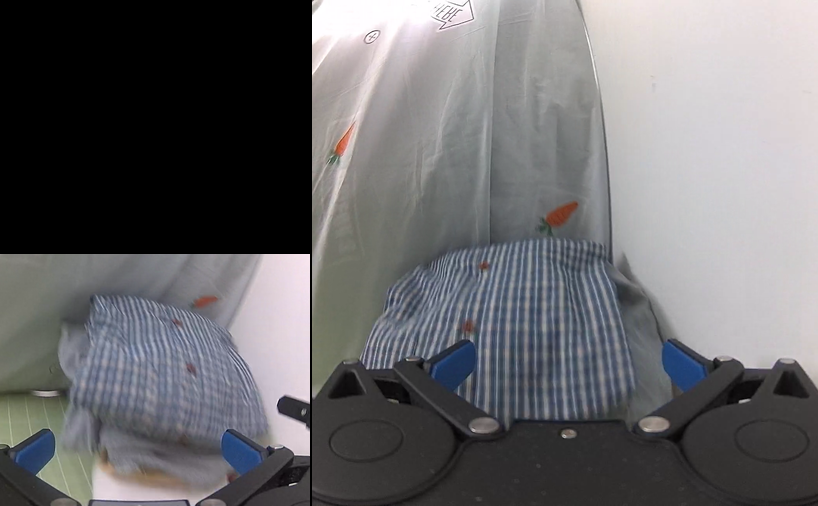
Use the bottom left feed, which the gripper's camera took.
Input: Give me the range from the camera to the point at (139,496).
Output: around 0.295 m
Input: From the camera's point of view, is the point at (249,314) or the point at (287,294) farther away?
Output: the point at (249,314)
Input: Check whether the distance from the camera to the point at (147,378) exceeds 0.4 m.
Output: no
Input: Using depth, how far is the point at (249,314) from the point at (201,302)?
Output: around 0.091 m
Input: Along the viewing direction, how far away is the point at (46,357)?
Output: around 0.390 m
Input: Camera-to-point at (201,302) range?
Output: around 0.433 m
